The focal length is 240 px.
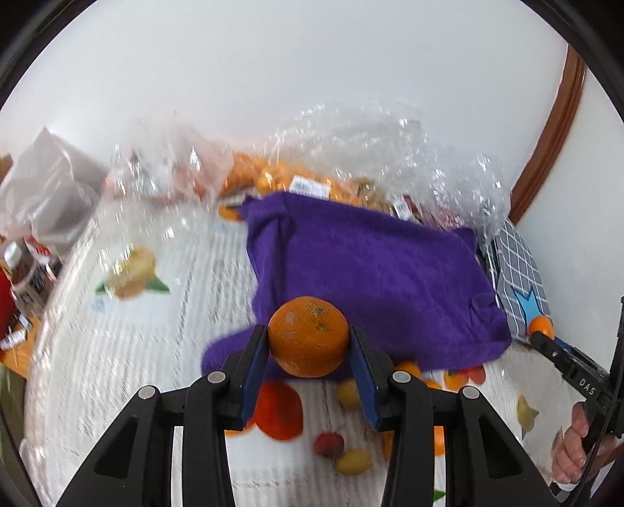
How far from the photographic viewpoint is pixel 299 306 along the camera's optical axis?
0.115 m

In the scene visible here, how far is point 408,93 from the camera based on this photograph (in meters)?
0.325

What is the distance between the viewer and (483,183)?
12.32 inches

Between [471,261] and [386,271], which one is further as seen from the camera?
[471,261]

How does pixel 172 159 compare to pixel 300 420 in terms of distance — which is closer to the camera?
pixel 300 420

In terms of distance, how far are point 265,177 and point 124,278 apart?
9.37 inches

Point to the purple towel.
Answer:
(371, 273)

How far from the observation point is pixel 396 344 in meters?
0.229

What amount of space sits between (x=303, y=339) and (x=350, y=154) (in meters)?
0.346

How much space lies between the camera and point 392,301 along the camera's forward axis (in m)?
0.267

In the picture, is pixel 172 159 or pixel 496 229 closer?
pixel 172 159

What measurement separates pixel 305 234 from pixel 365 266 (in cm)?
8.6

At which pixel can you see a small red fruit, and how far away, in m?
[328,445], 0.140 m

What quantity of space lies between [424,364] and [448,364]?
0.041 meters

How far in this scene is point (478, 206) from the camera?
0.346m

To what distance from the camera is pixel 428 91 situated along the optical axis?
1.048 feet

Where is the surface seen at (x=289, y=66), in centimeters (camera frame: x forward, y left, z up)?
(27.9, 3.1, 32.3)

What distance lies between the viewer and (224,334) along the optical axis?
19.5 centimetres

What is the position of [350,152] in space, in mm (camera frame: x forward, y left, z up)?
(360, -69, 194)
